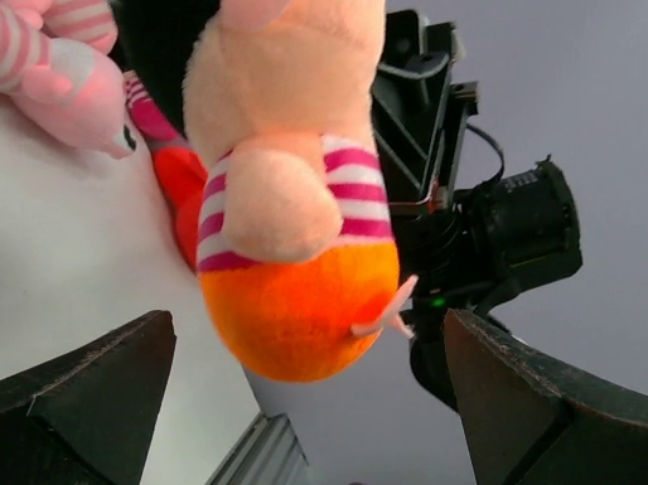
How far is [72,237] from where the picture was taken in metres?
0.46

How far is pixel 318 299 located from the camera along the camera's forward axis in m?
0.14

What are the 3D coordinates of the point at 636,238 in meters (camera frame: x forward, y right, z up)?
(0.572, 0.366, 0.004)

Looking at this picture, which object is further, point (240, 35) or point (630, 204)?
point (630, 204)

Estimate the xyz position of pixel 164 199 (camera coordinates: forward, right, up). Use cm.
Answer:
(64.9, -20.8, 5.5)

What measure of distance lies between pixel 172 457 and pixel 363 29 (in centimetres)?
44.9

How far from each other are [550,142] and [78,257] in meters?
0.53

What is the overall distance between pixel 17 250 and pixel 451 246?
337 mm

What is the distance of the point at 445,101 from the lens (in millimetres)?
271

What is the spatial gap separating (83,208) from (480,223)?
15.08 inches

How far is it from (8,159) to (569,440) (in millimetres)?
478

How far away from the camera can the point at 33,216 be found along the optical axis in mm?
424

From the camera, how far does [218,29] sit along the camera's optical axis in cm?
13.5

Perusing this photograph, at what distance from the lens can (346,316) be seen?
0.14 meters

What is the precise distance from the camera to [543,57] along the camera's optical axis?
57.2 cm

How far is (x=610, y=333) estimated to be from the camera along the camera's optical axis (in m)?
0.59

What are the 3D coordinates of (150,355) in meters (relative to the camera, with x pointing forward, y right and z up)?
(0.132, -0.047, -0.031)

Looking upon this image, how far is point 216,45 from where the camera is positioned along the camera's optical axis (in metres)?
0.14

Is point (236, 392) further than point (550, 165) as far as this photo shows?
Yes

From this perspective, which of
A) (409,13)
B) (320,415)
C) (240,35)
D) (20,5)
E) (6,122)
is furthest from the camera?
(320,415)

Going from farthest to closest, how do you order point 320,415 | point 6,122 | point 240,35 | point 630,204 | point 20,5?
point 320,415 → point 630,204 → point 20,5 → point 6,122 → point 240,35

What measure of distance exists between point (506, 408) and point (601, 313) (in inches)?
22.89
